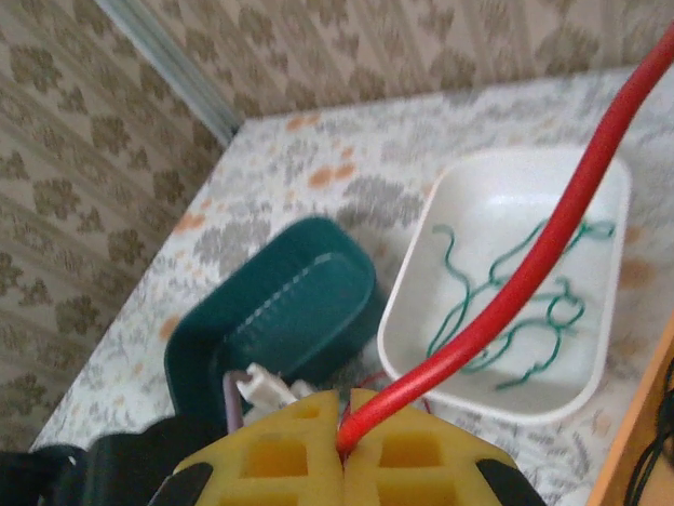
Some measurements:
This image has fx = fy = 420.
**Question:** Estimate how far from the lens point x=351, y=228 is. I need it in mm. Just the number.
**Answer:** 533

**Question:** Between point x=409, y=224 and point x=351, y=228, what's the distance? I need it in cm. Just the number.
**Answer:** 7.8

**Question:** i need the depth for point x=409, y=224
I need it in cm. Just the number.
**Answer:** 49.1

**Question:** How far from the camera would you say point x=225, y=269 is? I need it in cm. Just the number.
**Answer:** 60.9

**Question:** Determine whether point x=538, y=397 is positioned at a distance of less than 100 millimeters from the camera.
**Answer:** No.

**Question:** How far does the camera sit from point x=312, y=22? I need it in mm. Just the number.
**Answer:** 607

